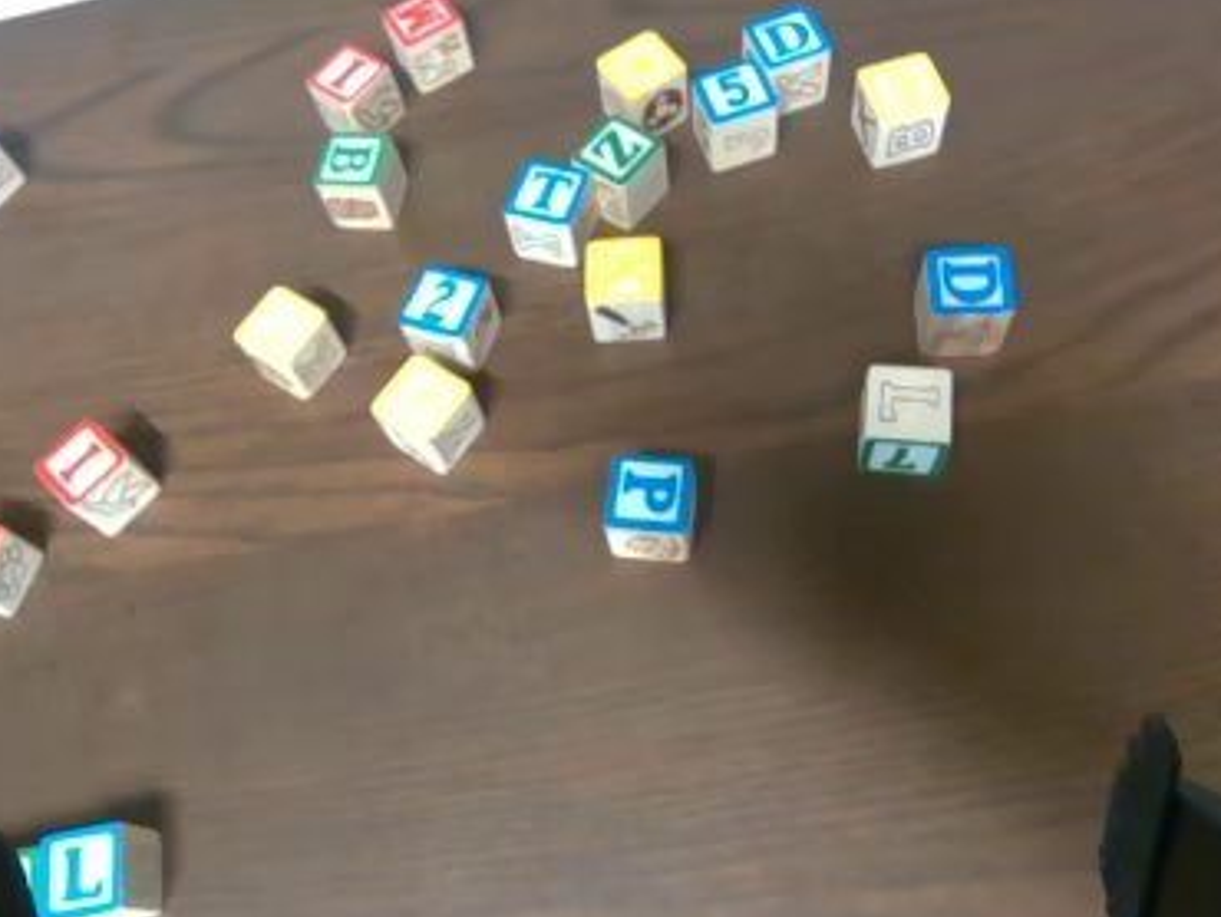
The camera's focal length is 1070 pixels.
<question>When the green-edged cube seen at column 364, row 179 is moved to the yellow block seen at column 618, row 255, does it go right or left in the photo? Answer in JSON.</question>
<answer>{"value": "right"}</answer>
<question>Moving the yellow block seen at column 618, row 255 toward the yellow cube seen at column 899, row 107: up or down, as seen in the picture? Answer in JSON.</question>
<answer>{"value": "up"}</answer>
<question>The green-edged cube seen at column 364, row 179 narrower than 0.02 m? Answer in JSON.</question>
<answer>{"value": false}</answer>
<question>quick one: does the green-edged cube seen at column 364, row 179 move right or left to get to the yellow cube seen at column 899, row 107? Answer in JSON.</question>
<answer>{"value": "right"}</answer>
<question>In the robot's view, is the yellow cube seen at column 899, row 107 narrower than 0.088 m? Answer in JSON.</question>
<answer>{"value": true}</answer>
